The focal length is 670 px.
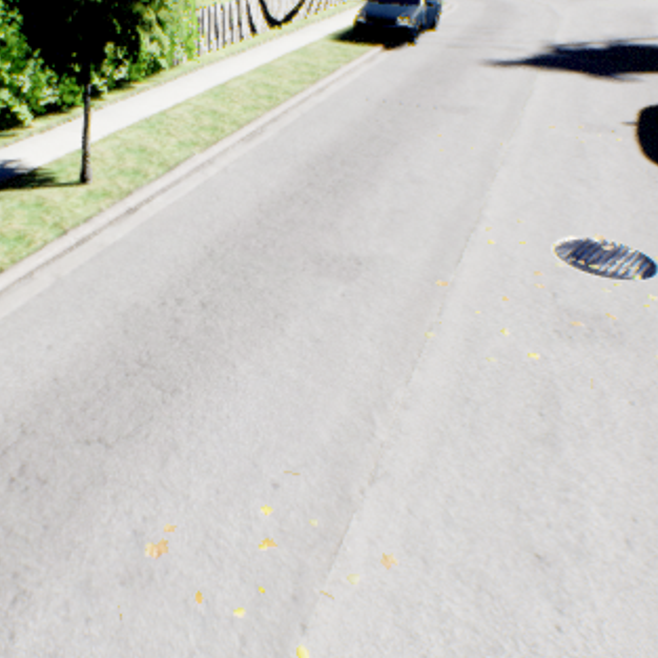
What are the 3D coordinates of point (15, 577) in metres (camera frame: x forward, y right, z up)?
(4.17, -2.02, -1.59)

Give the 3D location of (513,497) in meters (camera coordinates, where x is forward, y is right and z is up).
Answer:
(5.39, 1.30, -1.21)

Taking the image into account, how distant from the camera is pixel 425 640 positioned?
431cm

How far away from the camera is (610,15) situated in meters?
28.4

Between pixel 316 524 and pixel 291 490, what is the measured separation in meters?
0.34

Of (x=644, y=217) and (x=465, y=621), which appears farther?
(x=644, y=217)

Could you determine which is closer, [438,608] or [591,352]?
[438,608]

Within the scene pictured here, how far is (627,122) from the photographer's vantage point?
14608mm

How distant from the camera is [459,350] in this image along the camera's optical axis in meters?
6.96

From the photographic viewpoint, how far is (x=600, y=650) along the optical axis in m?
4.45

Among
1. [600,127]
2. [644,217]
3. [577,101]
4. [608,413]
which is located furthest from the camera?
[577,101]

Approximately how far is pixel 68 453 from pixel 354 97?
39.6 ft

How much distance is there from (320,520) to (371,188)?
658 cm

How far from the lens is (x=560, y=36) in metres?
23.5

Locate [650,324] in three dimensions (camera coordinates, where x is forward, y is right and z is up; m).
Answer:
(7.77, 3.26, 0.09)

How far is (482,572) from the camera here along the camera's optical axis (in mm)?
4781

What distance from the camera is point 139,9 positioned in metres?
8.38

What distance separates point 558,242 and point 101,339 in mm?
6030

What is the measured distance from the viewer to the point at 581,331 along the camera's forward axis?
7507 mm

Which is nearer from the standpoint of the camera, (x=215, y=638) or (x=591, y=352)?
(x=215, y=638)

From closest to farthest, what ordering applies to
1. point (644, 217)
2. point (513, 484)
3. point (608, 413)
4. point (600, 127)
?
point (513, 484) → point (608, 413) → point (644, 217) → point (600, 127)

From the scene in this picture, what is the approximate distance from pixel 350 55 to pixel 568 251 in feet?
38.8

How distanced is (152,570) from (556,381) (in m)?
4.09
